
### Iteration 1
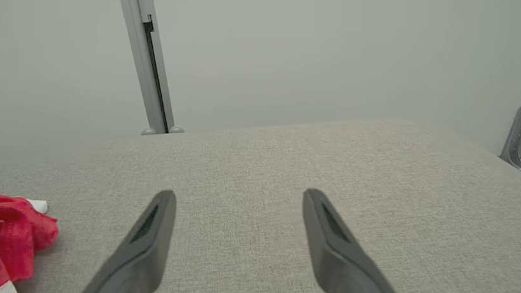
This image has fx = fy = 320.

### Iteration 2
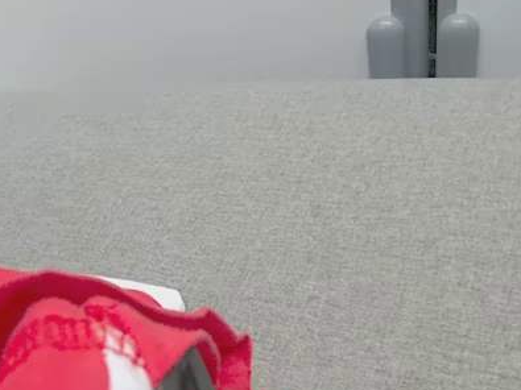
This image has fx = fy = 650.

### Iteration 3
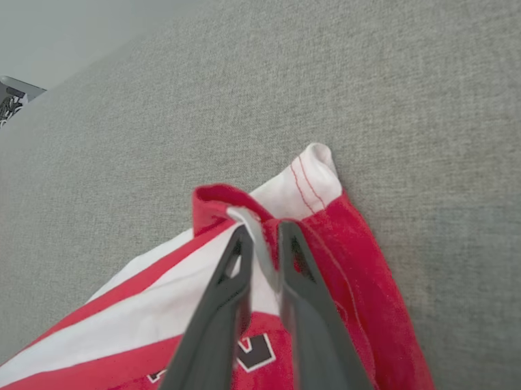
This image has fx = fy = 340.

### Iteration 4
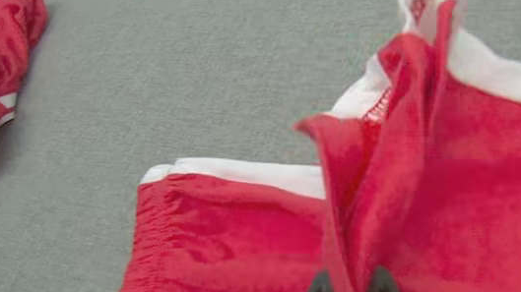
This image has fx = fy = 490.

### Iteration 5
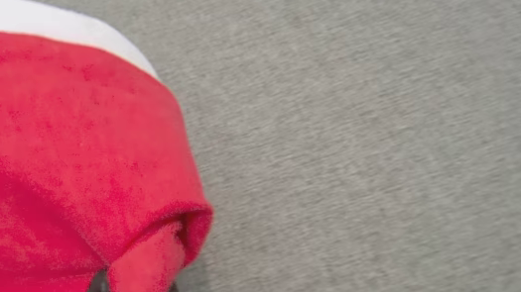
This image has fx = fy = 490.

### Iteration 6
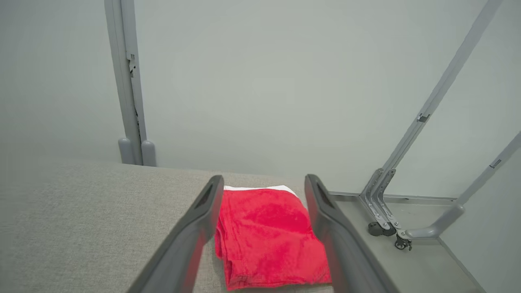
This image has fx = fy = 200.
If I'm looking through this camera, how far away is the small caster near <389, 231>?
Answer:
84.5 centimetres
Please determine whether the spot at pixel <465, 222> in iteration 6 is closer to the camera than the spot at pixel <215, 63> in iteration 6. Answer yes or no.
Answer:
no
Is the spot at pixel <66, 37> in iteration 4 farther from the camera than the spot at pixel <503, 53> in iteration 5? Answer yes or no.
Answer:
yes
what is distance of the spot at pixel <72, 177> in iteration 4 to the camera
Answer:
33.2 centimetres
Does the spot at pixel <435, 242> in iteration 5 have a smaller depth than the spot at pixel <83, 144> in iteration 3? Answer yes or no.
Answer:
yes
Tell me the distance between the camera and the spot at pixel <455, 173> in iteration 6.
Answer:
94.7 centimetres
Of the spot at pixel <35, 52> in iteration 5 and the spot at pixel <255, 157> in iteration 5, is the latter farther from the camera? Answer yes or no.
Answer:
yes
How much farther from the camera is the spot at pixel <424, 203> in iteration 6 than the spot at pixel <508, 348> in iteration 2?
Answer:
79.6 centimetres
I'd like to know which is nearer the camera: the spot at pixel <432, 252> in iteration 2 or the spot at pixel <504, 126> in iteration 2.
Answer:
the spot at pixel <432, 252> in iteration 2
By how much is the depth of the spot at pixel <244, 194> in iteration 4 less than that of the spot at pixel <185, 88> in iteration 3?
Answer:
3.0 centimetres
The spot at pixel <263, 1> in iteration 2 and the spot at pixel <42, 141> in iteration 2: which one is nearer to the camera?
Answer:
the spot at pixel <42, 141> in iteration 2
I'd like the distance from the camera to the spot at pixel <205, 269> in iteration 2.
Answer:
32.2 centimetres
